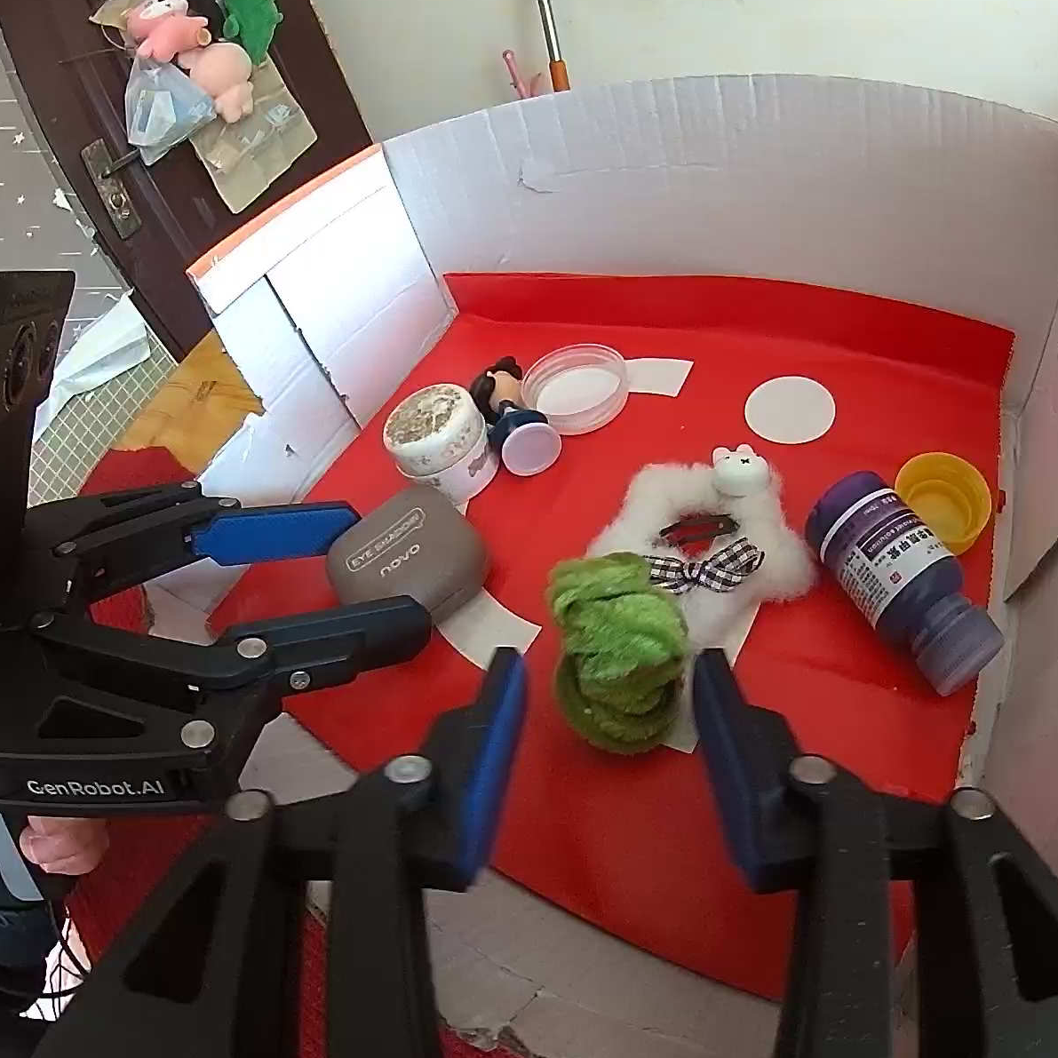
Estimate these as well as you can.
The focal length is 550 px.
Suppose the white fluffy hair clip near x=704, y=528 gets towed away from the small figurine near x=513, y=412. Which side of the white fluffy hair clip near x=704, y=528 is at the front, left or right? Answer: right
Suppose a cable pulls the green fuzzy scrunchie near x=616, y=649 and the small figurine near x=513, y=412 toward the lens at the same speed. Does the green fuzzy scrunchie near x=616, y=649 arrive first? Answer: yes
If I crop a thin strip at a time from the left side, which of the white fluffy hair clip near x=704, y=528 or the yellow cap near x=943, y=501 stays in the picture longer? Answer: the yellow cap
Reading the scene right to left like a line of text, which comes first, the purple bottle near x=899, y=572 or the small figurine near x=513, y=412? Answer: the purple bottle
From the camera's viewpoint, should the green fuzzy scrunchie near x=616, y=649 be moved left or right to close the sideways gap to the yellow cap near x=943, y=501? Answer: right
If the robot kept only the left half of the image, would the purple bottle near x=899, y=572 still be visible? Answer: no
